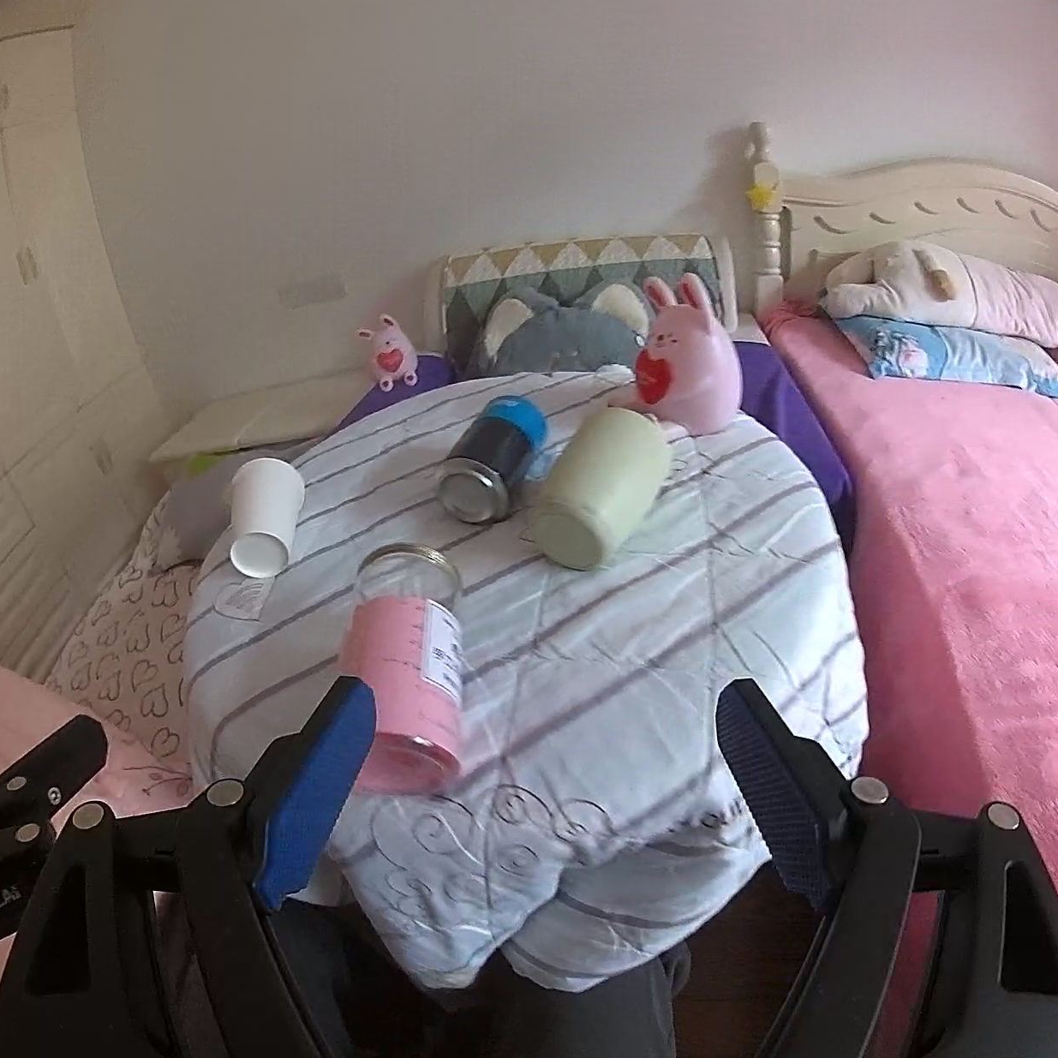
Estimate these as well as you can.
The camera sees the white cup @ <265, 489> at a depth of 40.7 cm.
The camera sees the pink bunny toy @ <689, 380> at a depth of 44.2 cm.
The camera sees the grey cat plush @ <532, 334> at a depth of 105.6 cm.
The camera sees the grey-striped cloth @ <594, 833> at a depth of 23.3 cm.
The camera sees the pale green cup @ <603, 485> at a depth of 33.5 cm.
